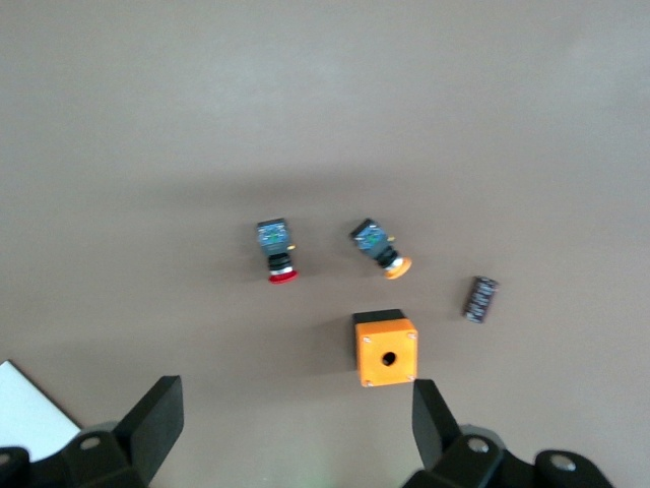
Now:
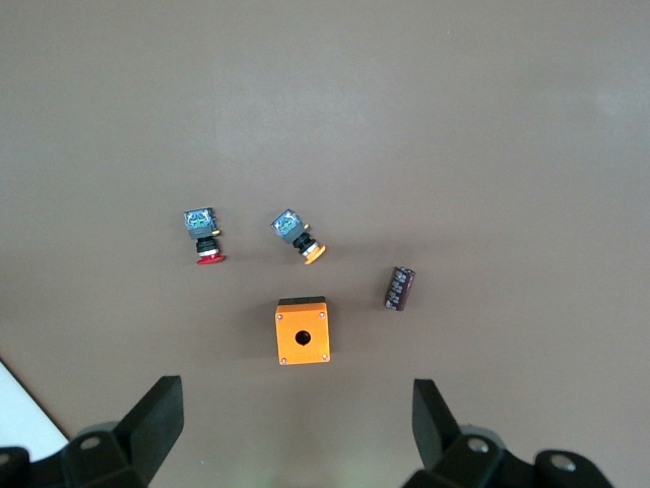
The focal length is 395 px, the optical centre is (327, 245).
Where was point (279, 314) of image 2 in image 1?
[365, 336]
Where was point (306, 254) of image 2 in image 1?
[389, 269]
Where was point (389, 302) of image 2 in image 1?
[470, 314]
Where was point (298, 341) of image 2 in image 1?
[383, 362]
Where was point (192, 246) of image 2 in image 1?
[262, 261]
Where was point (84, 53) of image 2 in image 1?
[134, 35]
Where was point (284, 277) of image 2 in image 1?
[360, 290]
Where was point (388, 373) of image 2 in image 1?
[459, 382]
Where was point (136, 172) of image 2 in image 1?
[197, 179]
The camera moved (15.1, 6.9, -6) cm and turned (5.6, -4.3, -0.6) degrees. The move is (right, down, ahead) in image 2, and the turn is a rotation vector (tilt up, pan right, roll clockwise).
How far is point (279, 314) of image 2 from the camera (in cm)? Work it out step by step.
In image 1: (365, 336)
Lens distortion: small
With the camera's turn undone = (365, 336) rotated by (-5.6, 4.3, 0.6) degrees = (396, 379)
Disparity in x = 396 - 279 = 117 px
Pixels from centre = 396 - 327 = 69 px
Depth = (focal length * move right - pixels from centre * move ahead) / disparity = (395 * 15.1 - 69 * (-6)) / 117 = (5964.5 - (-414)) / 117 = 6378.5 / 117 = 54.5 cm
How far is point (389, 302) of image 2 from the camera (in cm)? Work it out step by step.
In image 1: (470, 314)
Lens distortion: small
With the camera's turn undone = (470, 314) rotated by (-5.6, 4.3, 0.6) degrees = (507, 359)
Disparity in x = 507 - 389 = 118 px
Pixels from centre = 507 - 327 = 180 px
Depth = (focal length * move right - pixels from centre * move ahead) / disparity = (395 * 15.1 - 180 * (-6)) / 118 = (5964.5 - (-1080)) / 118 = 7044.5 / 118 = 59.7 cm
